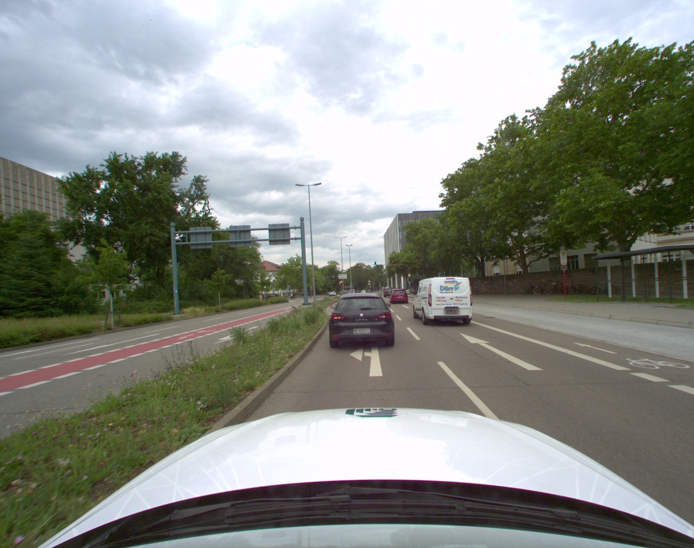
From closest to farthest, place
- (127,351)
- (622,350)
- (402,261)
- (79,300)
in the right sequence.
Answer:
(622,350)
(127,351)
(79,300)
(402,261)

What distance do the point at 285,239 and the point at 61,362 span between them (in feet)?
60.4

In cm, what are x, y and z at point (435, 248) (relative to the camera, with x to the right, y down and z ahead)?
(1168, -317, 4028)

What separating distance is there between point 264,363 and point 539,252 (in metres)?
37.3

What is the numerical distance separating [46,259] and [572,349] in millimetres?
37271

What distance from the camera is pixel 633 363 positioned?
5.55m

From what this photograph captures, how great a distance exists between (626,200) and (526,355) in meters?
20.0

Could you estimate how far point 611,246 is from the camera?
1082 inches

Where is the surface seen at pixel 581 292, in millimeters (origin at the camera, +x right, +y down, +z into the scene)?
(20123, 1592, 25624)

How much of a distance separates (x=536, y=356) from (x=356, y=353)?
395 centimetres

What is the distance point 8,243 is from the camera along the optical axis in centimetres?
3317

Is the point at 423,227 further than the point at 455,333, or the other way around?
the point at 423,227

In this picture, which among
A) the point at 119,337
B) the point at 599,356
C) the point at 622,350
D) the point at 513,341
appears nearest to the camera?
the point at 599,356

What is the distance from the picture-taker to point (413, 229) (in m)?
67.7

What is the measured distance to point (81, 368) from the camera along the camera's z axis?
27.8 feet

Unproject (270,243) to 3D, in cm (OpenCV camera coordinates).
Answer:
(-635, -249, 2729)

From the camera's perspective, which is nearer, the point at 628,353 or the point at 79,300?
the point at 628,353

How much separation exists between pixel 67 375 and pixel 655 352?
43.4ft

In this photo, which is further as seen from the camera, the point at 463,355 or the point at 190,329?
the point at 190,329

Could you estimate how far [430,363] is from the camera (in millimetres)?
6155

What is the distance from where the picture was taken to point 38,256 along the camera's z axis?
27.6 m

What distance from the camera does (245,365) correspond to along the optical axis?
5.96m

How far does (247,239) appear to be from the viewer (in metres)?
27.3
